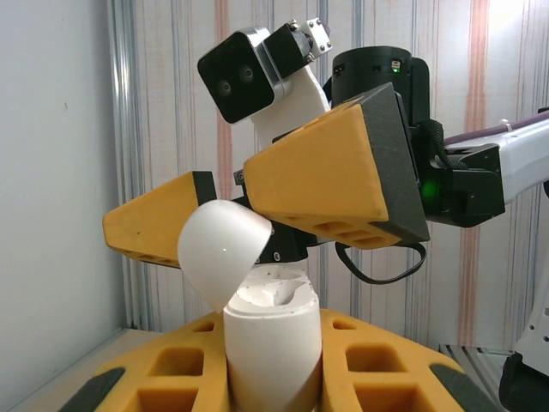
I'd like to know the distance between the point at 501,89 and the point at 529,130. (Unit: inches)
17
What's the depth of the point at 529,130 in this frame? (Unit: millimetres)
309
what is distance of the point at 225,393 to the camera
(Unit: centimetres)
6
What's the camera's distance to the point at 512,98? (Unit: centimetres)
64
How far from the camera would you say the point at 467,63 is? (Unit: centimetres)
66
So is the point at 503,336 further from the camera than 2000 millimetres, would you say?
No
